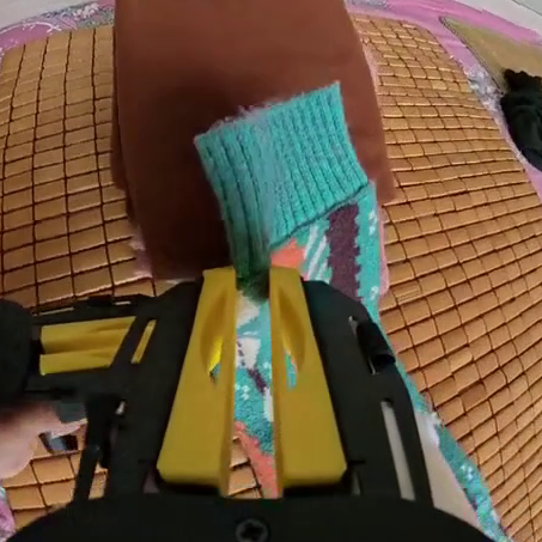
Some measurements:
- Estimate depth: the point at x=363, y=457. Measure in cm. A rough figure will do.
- Somewhere near 6 cm.
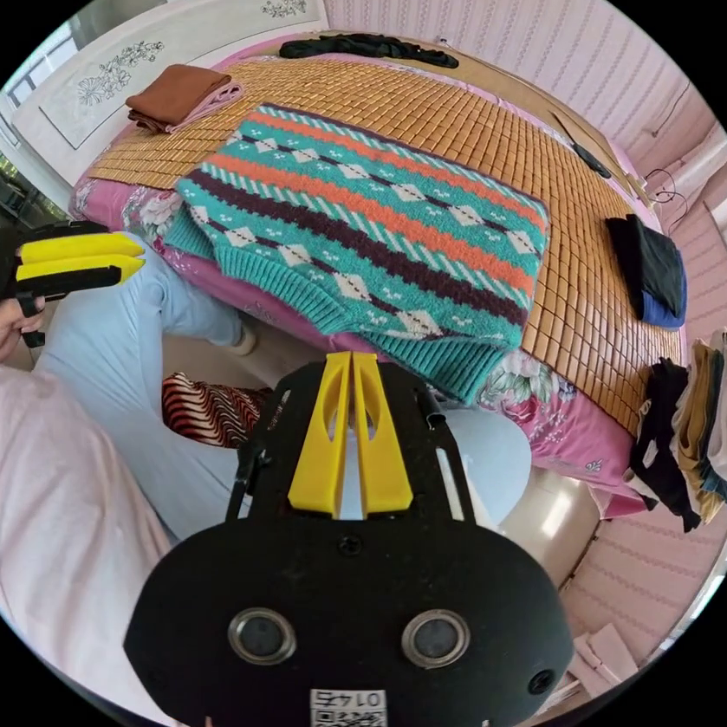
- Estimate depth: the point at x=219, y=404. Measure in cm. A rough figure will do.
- Somewhere near 38 cm.
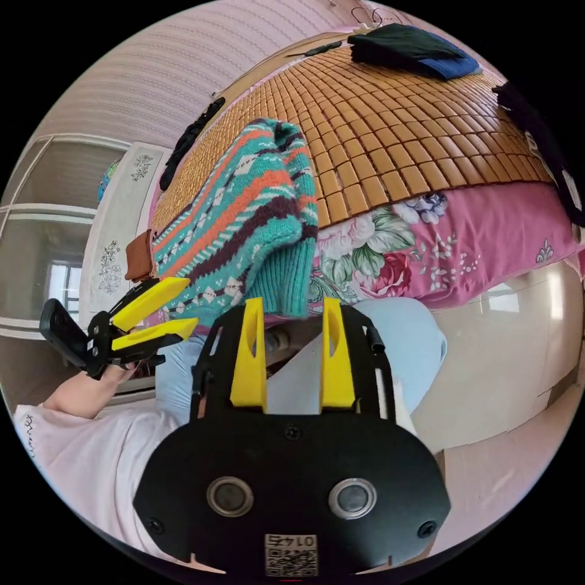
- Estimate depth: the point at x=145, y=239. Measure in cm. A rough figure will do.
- Somewhere near 76 cm.
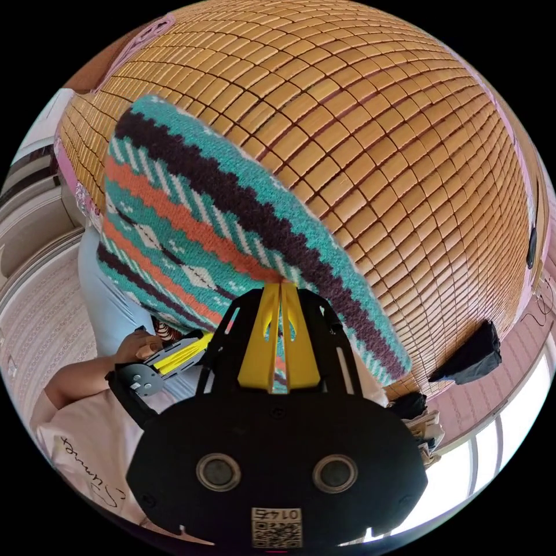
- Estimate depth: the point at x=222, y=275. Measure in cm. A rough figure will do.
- Somewhere near 19 cm.
